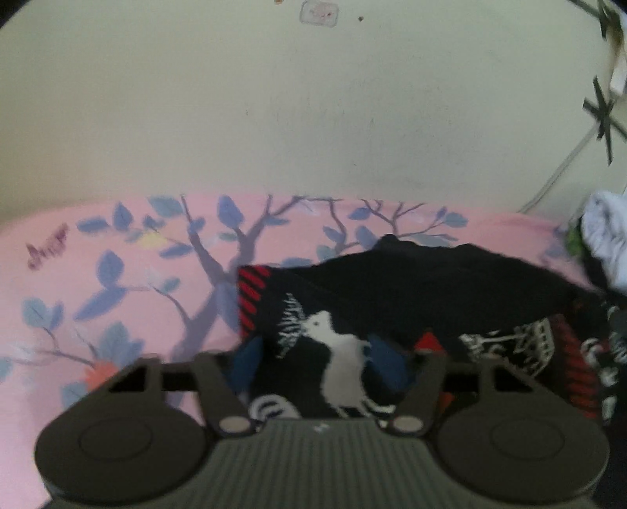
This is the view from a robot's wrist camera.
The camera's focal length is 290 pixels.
Comparing the pink sheet at pixel (129, 274) and the pale wall at pixel (314, 118), the smaller distance from the camera belongs to the pink sheet.
In the real scene, the pale wall at pixel (314, 118) and pixel (394, 195) are separated by 14.0 cm, point to point.
The distance from the camera to pixel (573, 276) comes out to 30.8 cm.
Relative to the camera, pixel (511, 215) is deeper than pixel (291, 384) by 24.1 cm.
In this photo, of pixel (305, 257) and pixel (394, 195), the more distant one is pixel (394, 195).
Seen from the camera, of pixel (75, 304) and pixel (100, 248) the further one is pixel (100, 248).
